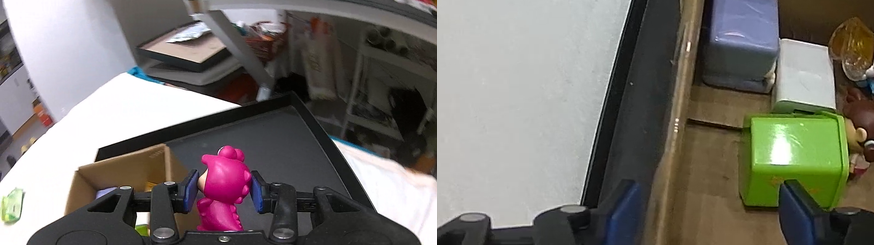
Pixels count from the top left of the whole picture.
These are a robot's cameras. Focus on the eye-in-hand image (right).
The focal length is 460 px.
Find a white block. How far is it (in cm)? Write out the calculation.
Position in the image: (802, 75)
Endpoints: (775, 73), (834, 75)
Span in pixels = √((834 - 775)² + (75 - 73)²) = 59 px
Actual span ≈ 3.4 cm
Depth = focal length × actual span / span in pixels = 460 × 3.4 / 59 = 26.5 cm
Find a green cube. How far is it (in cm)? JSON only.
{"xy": [793, 156], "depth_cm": 20.8}
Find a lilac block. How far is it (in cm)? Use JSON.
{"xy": [745, 34], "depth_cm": 23.2}
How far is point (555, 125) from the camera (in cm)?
24.7
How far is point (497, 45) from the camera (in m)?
0.266
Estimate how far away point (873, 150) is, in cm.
22.2
